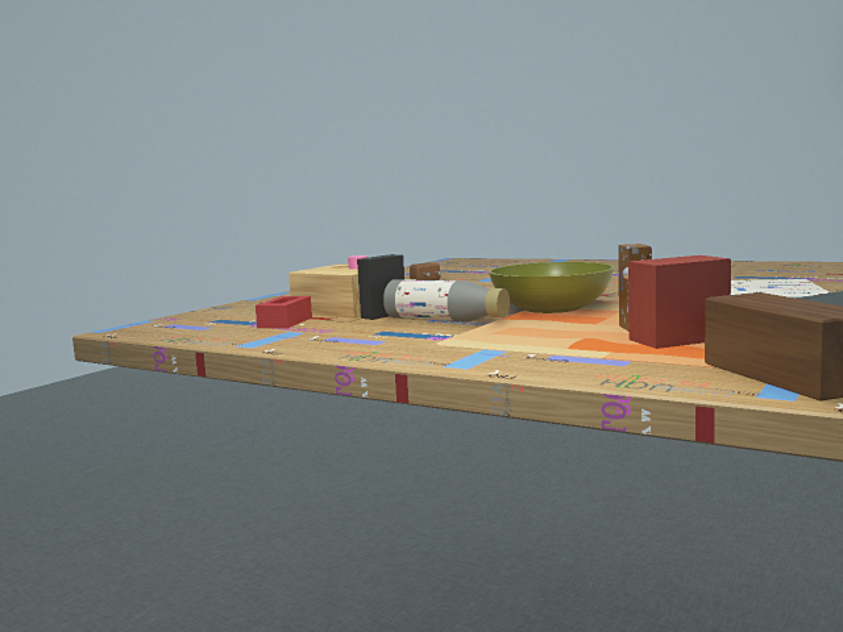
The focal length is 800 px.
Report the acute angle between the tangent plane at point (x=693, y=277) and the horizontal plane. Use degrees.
90
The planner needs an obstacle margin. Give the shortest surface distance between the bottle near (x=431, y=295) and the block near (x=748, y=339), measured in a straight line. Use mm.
246
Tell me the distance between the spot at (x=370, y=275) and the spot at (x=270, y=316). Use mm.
118
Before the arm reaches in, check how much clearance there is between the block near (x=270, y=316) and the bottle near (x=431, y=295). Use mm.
97
